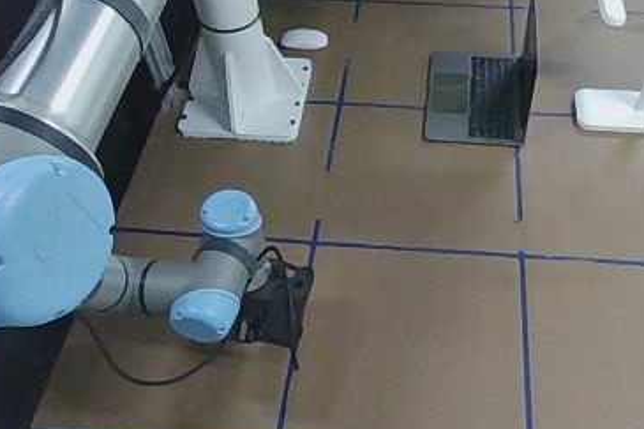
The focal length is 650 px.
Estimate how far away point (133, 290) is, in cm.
81.4
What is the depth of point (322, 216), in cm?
129.8
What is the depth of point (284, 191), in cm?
132.7
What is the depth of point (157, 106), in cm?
145.8
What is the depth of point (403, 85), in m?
1.51
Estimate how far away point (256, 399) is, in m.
1.06
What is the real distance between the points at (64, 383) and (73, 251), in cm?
74.2
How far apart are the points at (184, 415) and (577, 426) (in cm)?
63.4
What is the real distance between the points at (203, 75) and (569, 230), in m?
0.86
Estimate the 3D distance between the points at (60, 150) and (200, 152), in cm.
97.8
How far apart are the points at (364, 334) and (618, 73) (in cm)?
91.7
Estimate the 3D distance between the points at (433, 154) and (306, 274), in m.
0.52
